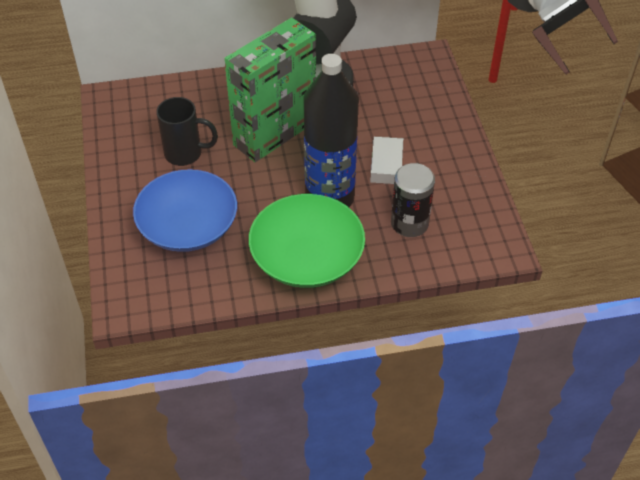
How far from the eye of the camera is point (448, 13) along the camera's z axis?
328.1 cm

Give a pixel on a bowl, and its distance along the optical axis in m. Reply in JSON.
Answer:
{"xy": [185, 210], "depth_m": 1.681}

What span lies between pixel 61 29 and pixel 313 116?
1.986 m

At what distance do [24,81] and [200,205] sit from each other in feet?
5.330

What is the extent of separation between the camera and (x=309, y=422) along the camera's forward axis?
1.144 m

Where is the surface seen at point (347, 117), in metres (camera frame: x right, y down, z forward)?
(0.043, -0.192, 1.510)

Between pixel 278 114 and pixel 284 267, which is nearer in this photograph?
pixel 284 267

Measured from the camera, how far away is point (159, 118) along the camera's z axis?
167.8 centimetres

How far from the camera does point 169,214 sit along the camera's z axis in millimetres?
1675

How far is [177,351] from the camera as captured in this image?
2441 mm

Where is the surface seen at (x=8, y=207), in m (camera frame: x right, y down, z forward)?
(-0.563, -0.059, 1.744)

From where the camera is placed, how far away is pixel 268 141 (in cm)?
174.7

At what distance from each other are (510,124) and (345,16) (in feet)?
4.331

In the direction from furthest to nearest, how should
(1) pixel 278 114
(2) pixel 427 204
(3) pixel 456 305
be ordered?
(3) pixel 456 305 → (1) pixel 278 114 → (2) pixel 427 204

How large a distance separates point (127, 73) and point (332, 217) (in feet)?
2.110

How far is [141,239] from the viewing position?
1646mm

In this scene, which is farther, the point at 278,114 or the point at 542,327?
the point at 278,114

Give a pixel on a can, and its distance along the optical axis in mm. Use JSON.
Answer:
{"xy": [412, 200], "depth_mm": 1569}

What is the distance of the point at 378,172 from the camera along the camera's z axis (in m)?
1.706
